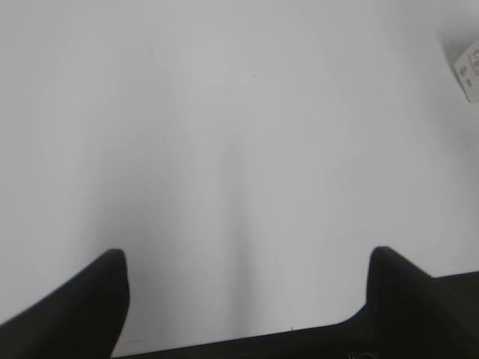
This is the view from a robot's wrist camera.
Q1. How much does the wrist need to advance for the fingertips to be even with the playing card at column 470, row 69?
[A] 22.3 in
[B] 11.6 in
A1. B

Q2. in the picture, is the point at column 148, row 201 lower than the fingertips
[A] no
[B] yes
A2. A

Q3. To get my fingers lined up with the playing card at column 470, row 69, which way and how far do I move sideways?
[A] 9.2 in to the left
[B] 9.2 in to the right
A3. B

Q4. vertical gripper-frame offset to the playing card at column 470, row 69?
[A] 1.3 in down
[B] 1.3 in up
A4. B

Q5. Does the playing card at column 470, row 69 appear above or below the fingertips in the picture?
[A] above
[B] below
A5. A

